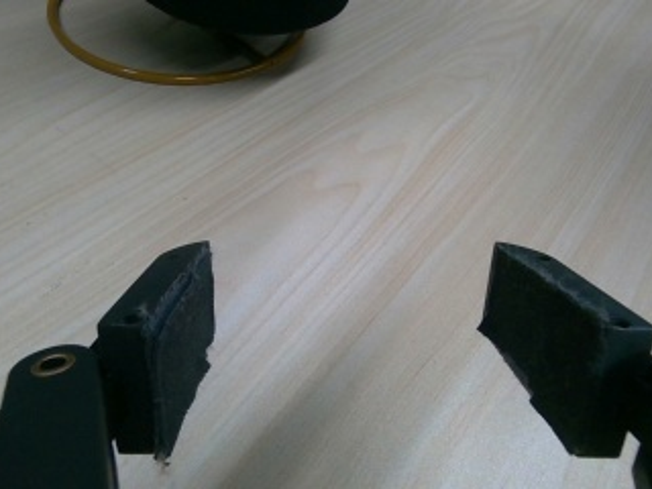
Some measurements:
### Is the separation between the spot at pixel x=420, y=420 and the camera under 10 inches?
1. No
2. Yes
2

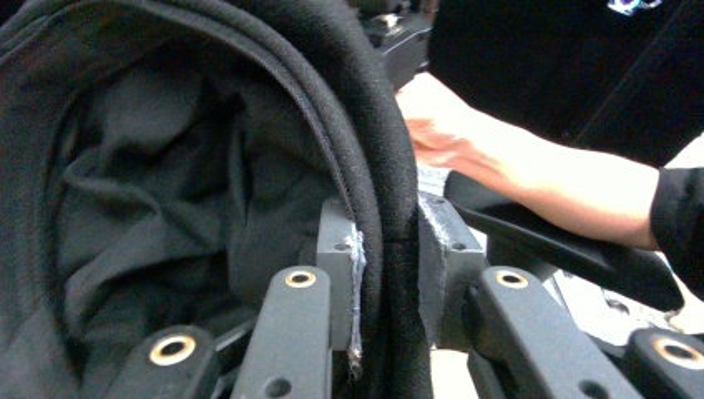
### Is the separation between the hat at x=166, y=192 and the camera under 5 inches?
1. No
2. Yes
1

